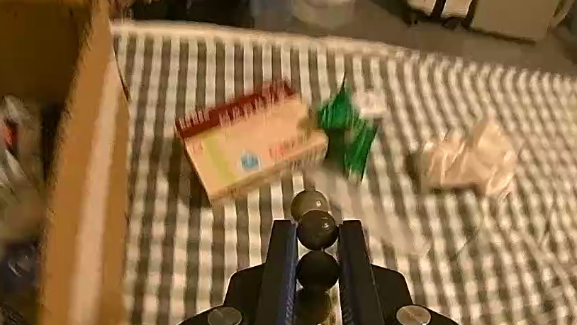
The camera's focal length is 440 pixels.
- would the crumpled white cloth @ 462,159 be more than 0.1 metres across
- No
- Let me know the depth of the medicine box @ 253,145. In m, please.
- The depth is 0.338 metres.
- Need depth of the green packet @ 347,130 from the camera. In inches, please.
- 14.3 inches from the camera.
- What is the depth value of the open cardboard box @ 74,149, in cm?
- Looks like 18.8 centimetres.
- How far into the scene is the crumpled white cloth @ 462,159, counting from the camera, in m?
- 0.363 metres from the camera.
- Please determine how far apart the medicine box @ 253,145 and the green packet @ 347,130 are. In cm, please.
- ~8.0 centimetres
